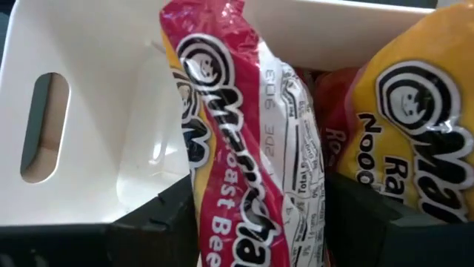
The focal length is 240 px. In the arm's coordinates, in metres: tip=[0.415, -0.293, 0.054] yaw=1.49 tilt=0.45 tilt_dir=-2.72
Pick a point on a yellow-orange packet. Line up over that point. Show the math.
Yellow-orange packet: at (415, 127)
Spot straight below the gripper: (264, 174)
Gap right in the image ≈ 0.047 m
Gap up in the image ≈ 0.020 m
Image right, in the arm's axes = (cos(yaw), sin(yaw)) = (cos(1.49), sin(1.49)) = (0.081, 0.997)
Image up, in the arm's axes = (-sin(yaw), cos(yaw)) = (-0.997, 0.081)
Move = gap right × image right + gap up × image up = 0.047 × (0.081, 0.997) + 0.020 × (-0.997, 0.081) = (-0.016, 0.048) m
New position = tip + move = (0.415, -0.293) + (-0.016, 0.048) = (0.399, -0.245) m
Distance to move = √((-0.016)² + 0.048²) = 0.051 m
Lined up to begin with (within 0.02 m)? 0.051 ≥ 0.02, so no
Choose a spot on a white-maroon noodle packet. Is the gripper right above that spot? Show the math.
White-maroon noodle packet: at (244, 148)
Spot straight below the gripper: (264, 174)
Gap right in the image ≈ 0.001 m
Gap up in the image ≈ 0.013 m
Image right, in the arm's axes = (cos(yaw), sin(yaw)) = (cos(1.49), sin(1.49)) = (0.081, 0.997)
Image up, in the arm's axes = (-sin(yaw), cos(yaw)) = (-0.997, 0.081)
Move = gap right × image right + gap up × image up = 0.001 × (0.081, 0.997) + 0.013 × (-0.997, 0.081) = (-0.013, 0.002) m
New position = tip + move = (0.415, -0.293) + (-0.013, 0.002) = (0.402, -0.291) m
Distance to move = √((-0.013)² + 0.002²) = 0.013 m
Lined up (within 0.02 m)? 0.013 < 0.02, so yes
